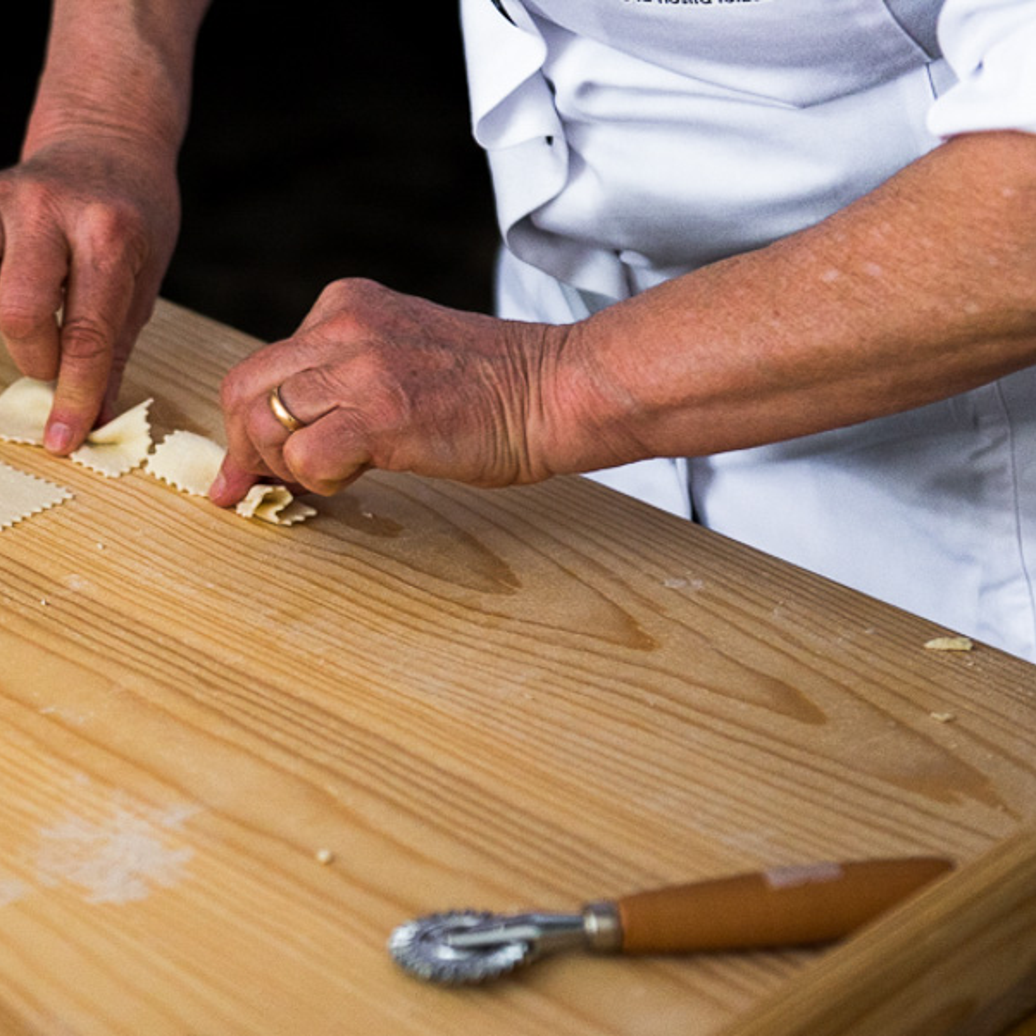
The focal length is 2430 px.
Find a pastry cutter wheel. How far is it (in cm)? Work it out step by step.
Pixel: (667, 919)
Opposite edges: (393, 955), (947, 867)
Size in pixels = √((947 − 393)² + (955 − 867)²) = 561 px
Actual size ≈ 17.7 cm
Distance = focal length × actual size / size in pixels = 2430 × 17.7 / 561 = 76.7 cm
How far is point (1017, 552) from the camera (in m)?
1.032
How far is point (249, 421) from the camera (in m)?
0.945
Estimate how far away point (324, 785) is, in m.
0.830
